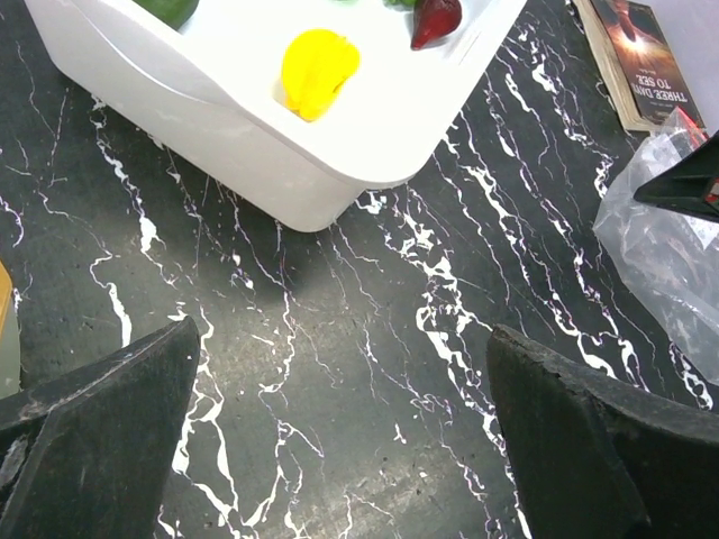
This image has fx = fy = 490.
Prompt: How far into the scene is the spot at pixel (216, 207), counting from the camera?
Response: The spot at pixel (216, 207) sits about 38.4 cm away.

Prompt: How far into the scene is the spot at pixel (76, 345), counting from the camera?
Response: The spot at pixel (76, 345) sits about 31.7 cm away.

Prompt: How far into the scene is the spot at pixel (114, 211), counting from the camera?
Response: The spot at pixel (114, 211) sits about 35.5 cm away.

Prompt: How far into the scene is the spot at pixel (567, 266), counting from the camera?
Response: The spot at pixel (567, 266) sits about 49.3 cm away.

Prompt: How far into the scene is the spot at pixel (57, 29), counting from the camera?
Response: The spot at pixel (57, 29) sits about 31.1 cm away.

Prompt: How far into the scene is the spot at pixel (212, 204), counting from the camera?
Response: The spot at pixel (212, 204) sits about 38.4 cm away.

